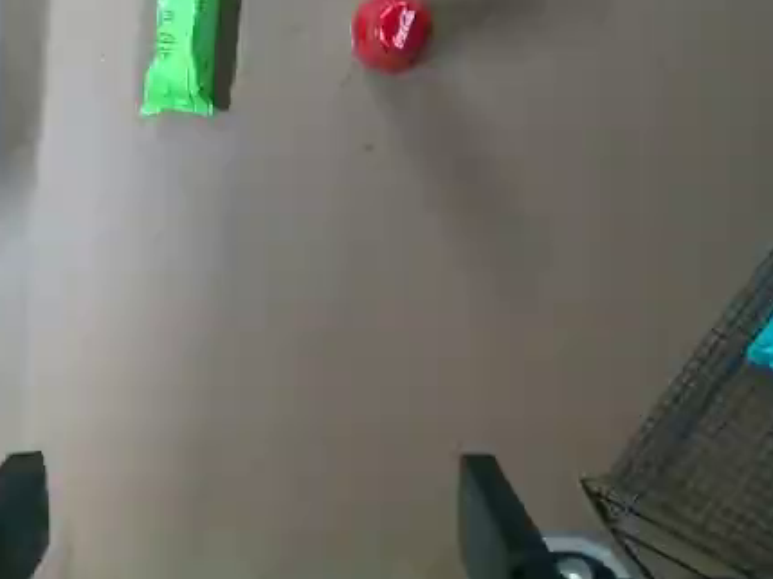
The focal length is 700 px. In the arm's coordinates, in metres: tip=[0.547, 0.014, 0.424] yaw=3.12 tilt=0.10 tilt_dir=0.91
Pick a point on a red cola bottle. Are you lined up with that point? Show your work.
Red cola bottle: pixel (393, 29)
Going straight down, the gripper lands at: (320, 180)
Error right in the picture: about 0.045 m
Error up in the picture: about 0.107 m
Picture right, in the arm's axes = (cos(yaw), sin(yaw)) = (cos(3.12), sin(3.12)) = (-1.000, 0.022)
Picture up, in the arm's axes = (-sin(yaw), cos(yaw)) = (-0.022, -1.000)
Move = error right * picture right + error up * picture up = 0.045 * (-1.000, 0.022) + 0.107 * (-0.022, -1.000) = (-0.047, -0.106) m
New position = tip + move = (0.547, 0.014) + (-0.047, -0.106) = (0.500, -0.092) m
Distance to move = sqrt((-0.047)^2 + (-0.106)^2) = 0.116 m
Lined up (within 0.02 m)? 0.116 >= 0.02, so no
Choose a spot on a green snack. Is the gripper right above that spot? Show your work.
Green snack: pixel (188, 29)
Going straight down, the gripper lands at: (320, 180)
Error right in the picture: about -0.094 m
Error up in the picture: about 0.117 m
Picture right, in the arm's axes = (cos(yaw), sin(yaw)) = (cos(3.12), sin(3.12)) = (-1.000, 0.022)
Picture up, in the arm's axes = (-sin(yaw), cos(yaw)) = (-0.022, -1.000)
Move = error right * picture right + error up * picture up = -0.094 * (-1.000, 0.022) + 0.117 * (-0.022, -1.000) = (0.091, -0.119) m
New position = tip + move = (0.547, 0.014) + (0.091, -0.119) = (0.638, -0.105) m
Distance to move = sqrt(0.091^2 + (-0.119)^2) = 0.150 m
Lined up (within 0.02 m)? 0.150 >= 0.02, so no
